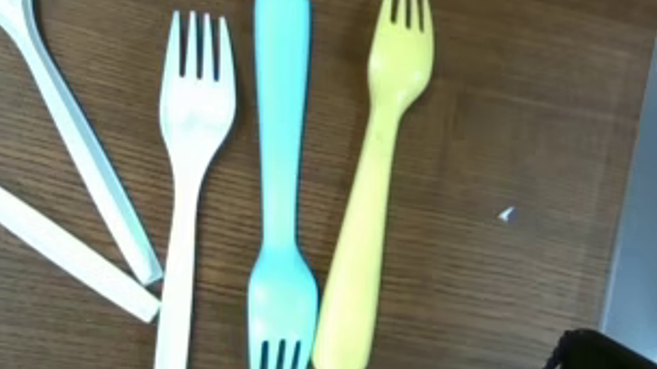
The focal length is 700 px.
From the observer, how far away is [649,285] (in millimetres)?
311

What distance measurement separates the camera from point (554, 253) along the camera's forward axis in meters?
0.300

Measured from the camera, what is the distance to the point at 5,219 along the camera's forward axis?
233mm

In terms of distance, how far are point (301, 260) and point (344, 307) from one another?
0.023 meters

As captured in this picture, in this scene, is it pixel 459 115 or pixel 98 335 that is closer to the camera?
pixel 98 335

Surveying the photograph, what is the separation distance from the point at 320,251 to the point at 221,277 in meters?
0.039

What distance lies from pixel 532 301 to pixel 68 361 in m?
0.179

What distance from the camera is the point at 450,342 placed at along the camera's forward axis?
11.15 inches

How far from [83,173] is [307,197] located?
8.5 cm

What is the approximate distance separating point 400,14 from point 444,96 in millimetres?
38

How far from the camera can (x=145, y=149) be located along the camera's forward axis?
25.4 centimetres

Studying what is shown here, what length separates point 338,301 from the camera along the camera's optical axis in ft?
0.868

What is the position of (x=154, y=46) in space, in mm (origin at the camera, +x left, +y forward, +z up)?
(66, 258, 53)

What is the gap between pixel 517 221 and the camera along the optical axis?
29.6cm

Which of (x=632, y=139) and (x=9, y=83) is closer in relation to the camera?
(x=9, y=83)

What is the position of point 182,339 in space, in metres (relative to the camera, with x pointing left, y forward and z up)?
(0.052, 0.249, -0.055)

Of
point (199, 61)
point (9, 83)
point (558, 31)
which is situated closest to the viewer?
point (9, 83)

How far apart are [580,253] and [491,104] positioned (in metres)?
0.069

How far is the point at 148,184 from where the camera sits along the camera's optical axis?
253 mm

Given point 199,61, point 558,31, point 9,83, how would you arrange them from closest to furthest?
point 9,83
point 199,61
point 558,31

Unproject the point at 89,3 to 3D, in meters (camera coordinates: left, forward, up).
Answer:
(0.091, 0.252, 0.069)

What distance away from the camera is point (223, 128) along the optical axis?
251 mm

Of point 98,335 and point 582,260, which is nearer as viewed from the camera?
point 98,335
